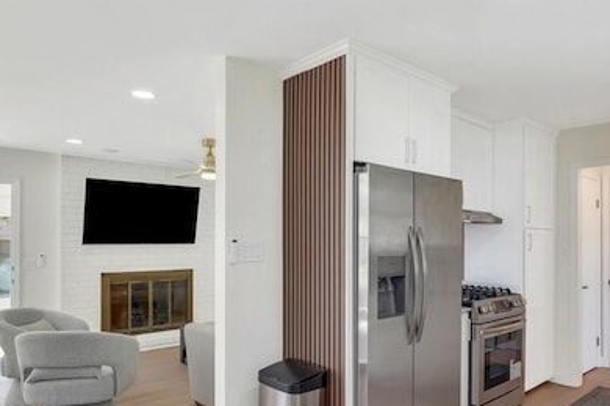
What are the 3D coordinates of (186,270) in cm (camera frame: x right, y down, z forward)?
(-171, 103, 710)

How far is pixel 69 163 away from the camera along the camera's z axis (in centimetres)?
642

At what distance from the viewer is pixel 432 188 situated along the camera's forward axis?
2978mm

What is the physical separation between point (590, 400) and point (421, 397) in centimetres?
204

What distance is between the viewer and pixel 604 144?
4.13 metres

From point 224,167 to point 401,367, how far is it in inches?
63.3

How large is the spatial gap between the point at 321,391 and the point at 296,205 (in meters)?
1.16

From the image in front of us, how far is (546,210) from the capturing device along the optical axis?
4.30 metres

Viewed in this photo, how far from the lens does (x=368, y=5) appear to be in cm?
230

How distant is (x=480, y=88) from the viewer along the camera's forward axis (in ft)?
11.1

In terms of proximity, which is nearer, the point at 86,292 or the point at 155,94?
the point at 155,94

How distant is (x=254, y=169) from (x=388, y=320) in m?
1.26

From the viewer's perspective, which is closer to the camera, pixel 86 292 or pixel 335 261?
pixel 335 261

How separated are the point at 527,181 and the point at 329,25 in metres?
2.57

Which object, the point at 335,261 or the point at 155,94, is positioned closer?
the point at 335,261

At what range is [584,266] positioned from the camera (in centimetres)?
464

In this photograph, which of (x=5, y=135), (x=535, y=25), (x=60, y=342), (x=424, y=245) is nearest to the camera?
(x=535, y=25)

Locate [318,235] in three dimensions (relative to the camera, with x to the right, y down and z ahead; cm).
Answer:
(9, 20, 286)

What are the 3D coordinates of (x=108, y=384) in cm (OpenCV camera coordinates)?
(-142, 134, 350)

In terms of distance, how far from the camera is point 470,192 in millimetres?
4199

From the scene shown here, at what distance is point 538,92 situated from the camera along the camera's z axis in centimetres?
343

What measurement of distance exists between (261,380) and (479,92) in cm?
257

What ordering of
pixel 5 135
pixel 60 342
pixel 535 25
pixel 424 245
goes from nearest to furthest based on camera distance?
pixel 535 25
pixel 424 245
pixel 60 342
pixel 5 135
